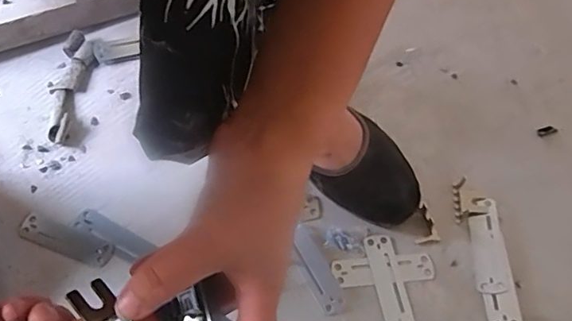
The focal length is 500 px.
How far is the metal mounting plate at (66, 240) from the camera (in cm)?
49.5
